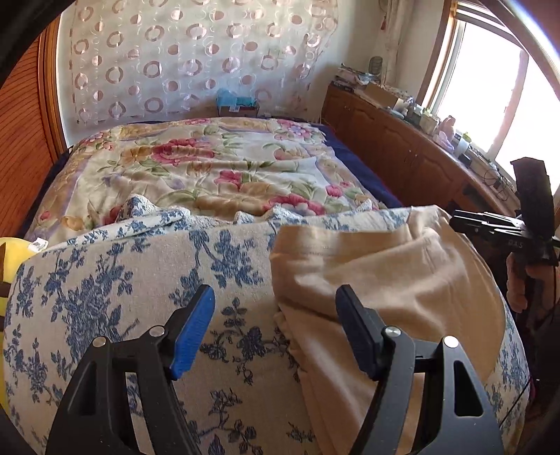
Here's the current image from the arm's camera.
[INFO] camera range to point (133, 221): 33.4 cm.
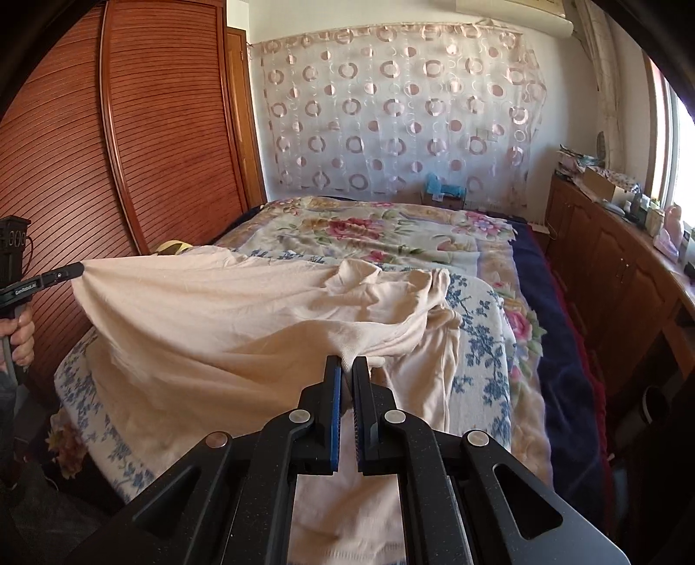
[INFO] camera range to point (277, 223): 126.7 cm.
